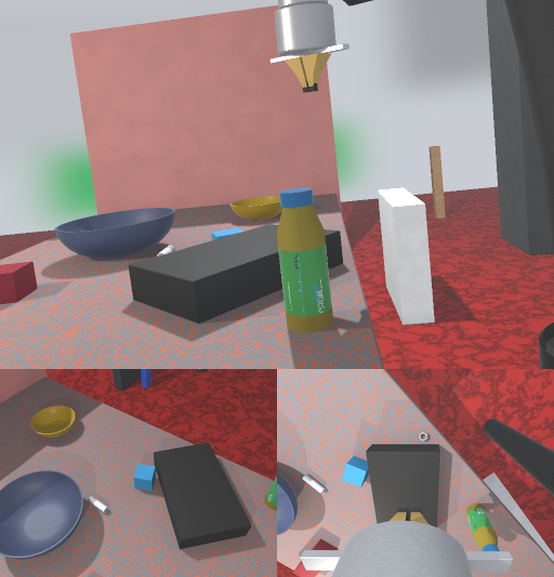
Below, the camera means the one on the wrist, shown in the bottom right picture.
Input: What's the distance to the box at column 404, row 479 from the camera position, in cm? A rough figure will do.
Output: About 35 cm
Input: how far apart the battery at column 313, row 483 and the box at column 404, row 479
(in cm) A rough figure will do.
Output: About 22 cm
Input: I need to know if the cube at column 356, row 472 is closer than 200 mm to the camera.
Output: No
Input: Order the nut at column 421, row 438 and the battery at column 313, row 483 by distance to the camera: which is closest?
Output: The nut
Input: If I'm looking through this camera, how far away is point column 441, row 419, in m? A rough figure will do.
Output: About 0.96 m
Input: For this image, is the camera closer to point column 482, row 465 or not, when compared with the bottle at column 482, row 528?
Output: No
